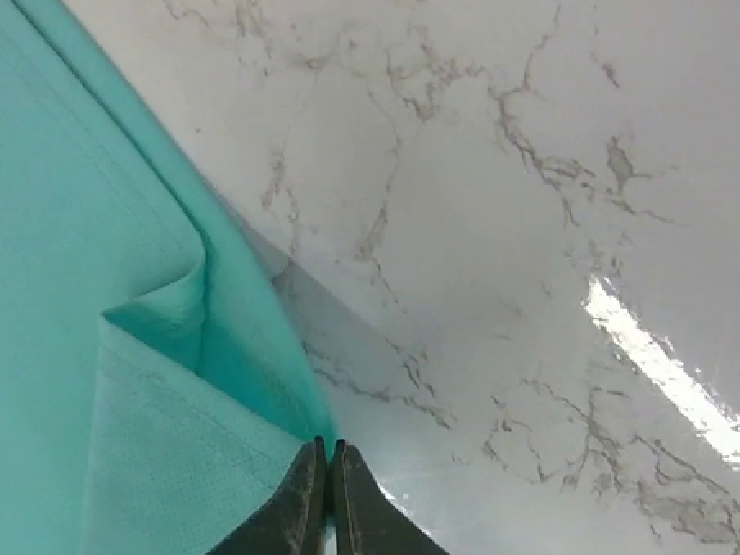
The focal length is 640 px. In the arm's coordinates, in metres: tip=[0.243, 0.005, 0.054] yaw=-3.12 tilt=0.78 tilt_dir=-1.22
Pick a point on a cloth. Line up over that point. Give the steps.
Cloth: pixel (66, 380)
Where the gripper would land: (374, 420)
Error right in the image ~ -0.106 m
Error up in the image ~ 0.008 m
Image right, in the arm's axes = (cos(yaw), sin(yaw)) = (cos(-3.12), sin(-3.12)) = (-1.000, -0.022)
Image up, in the arm's axes = (-sin(yaw), cos(yaw)) = (0.022, -1.000)
Move = error right * image right + error up * image up = -0.106 * (-1.000, -0.022) + 0.008 * (0.022, -1.000) = (0.106, -0.006) m
Target = tip + move = (0.243, 0.005) + (0.106, -0.006) = (0.349, -0.001) m
Distance to move = sqrt(0.106**2 + (-0.006)**2) = 0.106 m
Already lined up (within 0.02 m)? 0.106 >= 0.02, so no
